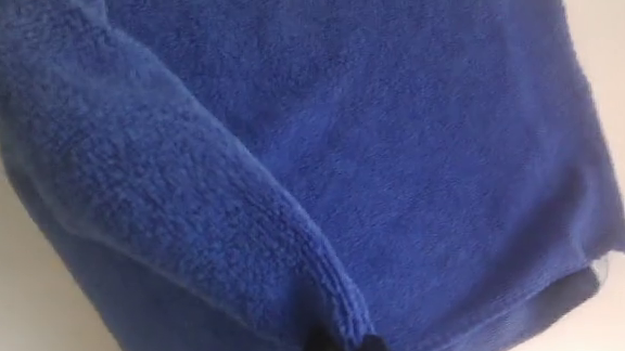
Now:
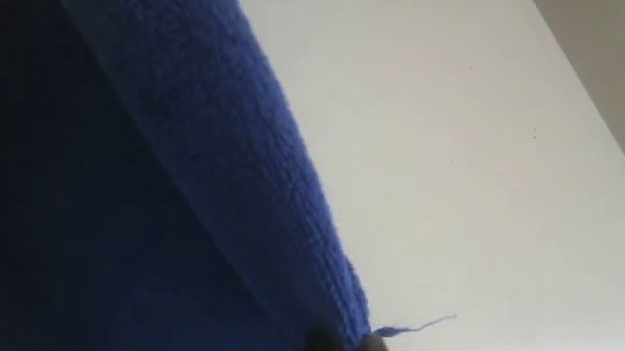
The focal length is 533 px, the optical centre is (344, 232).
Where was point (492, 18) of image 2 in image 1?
out of view
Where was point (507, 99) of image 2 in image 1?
out of view
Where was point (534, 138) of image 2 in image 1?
out of view
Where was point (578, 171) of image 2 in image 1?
out of view
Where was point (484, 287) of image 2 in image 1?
out of view
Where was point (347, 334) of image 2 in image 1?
on the gripper
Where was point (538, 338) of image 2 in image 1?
out of view
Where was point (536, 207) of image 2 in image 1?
out of view
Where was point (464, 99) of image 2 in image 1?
out of view
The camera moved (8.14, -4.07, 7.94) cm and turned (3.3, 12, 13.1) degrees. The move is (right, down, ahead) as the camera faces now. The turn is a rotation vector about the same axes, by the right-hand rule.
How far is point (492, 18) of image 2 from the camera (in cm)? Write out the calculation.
Match in image 1: out of view, so can't triangulate
Depth by eye ≈ 37.4 cm
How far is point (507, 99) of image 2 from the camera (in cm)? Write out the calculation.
Match in image 1: out of view, so can't triangulate
Depth by eye ≈ 35.3 cm
